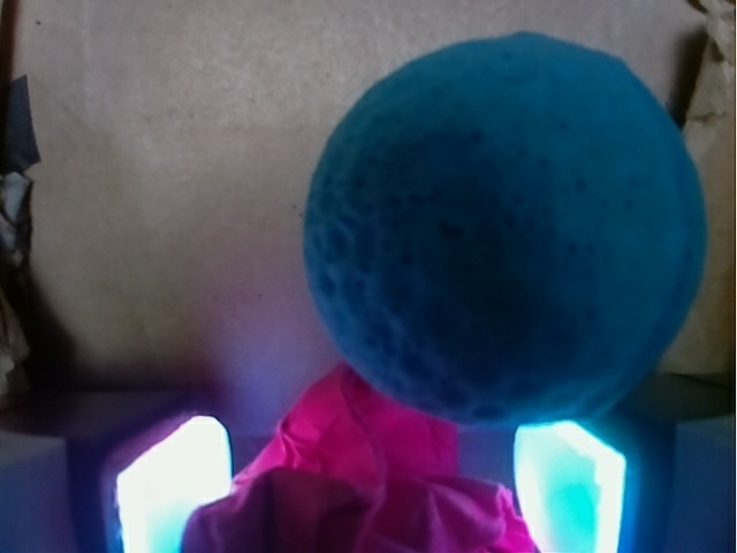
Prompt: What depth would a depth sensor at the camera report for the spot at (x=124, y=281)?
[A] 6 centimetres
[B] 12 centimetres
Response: A

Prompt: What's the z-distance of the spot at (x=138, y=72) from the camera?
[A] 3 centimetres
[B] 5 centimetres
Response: B

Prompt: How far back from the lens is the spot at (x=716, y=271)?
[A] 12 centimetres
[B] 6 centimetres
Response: B

